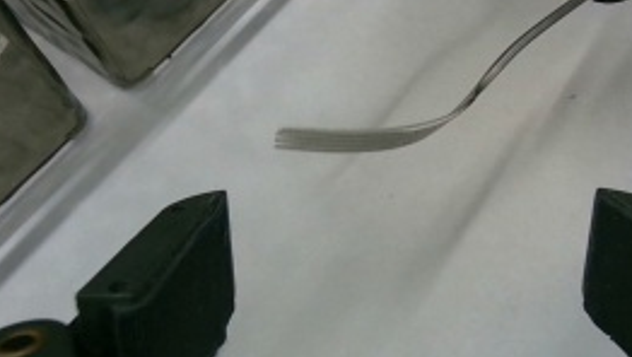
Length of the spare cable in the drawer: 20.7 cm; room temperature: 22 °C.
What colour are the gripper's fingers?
Black
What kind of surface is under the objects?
A plain white surface
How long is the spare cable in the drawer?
20.7 cm
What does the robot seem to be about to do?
Pick up a utensil
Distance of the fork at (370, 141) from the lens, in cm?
22.4cm.
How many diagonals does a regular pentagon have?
A regular pentagon has five diagonals.
